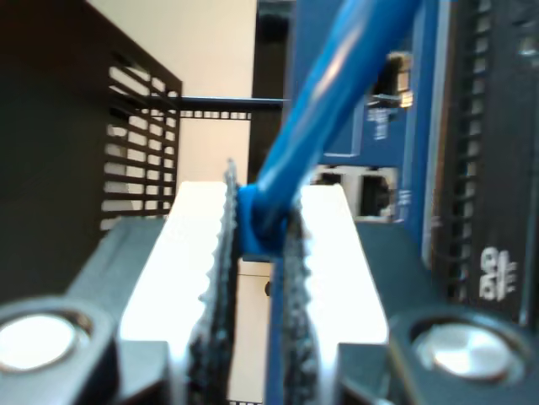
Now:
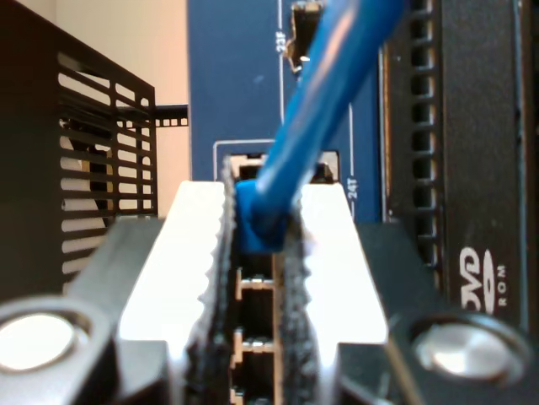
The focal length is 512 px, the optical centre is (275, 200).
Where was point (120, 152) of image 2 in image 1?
[150, 140]
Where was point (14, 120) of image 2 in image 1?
[74, 107]
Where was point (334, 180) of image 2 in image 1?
[388, 190]
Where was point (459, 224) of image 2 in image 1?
[484, 230]
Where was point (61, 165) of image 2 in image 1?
[106, 151]
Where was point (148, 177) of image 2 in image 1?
[170, 166]
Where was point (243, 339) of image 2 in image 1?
hidden
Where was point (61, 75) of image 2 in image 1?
[111, 68]
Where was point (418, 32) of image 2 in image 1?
[466, 90]
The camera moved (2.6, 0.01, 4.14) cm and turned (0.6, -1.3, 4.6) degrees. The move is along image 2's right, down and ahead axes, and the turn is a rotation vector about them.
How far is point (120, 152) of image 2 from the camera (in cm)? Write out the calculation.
Match in image 1: (150, 140)
Lens distortion: small
Corrected for the turn = (150, 140) rotated by (-0.6, 1.3, -4.6) degrees = (158, 155)
Shift in x = 158 − 120 = 38 px
Pixels from centre = 158 − 275 = -117 px
Depth = (focal length × move right − pixels from centre × move ahead) ÷ shift = (512 × 2.6 − (-117) × 4.14) ÷ 38 = (1331.2 − (-484.38)) ÷ 38 = 1815.58 ÷ 38 = 47.8 cm
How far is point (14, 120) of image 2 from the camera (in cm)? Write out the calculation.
Match in image 1: (74, 107)
Lens distortion: small
Corrected for the turn = (74, 107) rotated by (-0.6, 1.3, -4.6) degrees = (81, 129)
Shift in x = 81 − 14 = 67 px
Pixels from centre = 81 − 275 = -194 px
Depth = (focal length × move right − pixels from centre × move ahead) ÷ shift = (512 × 2.6 − (-194) × 4.14) ÷ 67 = (1331.2 − (-803.16)) ÷ 67 = 2134.36 ÷ 67 = 31.9 cm
